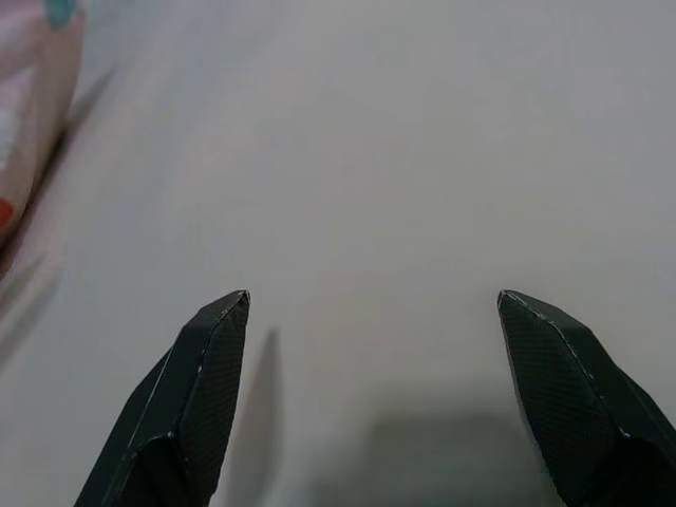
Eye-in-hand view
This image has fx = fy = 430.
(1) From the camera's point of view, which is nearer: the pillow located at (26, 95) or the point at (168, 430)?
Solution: The point at (168, 430).
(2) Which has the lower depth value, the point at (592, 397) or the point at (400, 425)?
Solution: The point at (592, 397).
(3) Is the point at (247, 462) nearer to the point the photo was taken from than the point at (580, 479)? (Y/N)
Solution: N.
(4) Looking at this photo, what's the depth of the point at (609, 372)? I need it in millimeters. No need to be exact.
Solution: ~72 mm.
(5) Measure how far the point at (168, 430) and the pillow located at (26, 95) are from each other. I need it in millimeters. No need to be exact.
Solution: ~386 mm.
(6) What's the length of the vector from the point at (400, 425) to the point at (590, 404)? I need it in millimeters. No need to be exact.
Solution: ~45 mm.
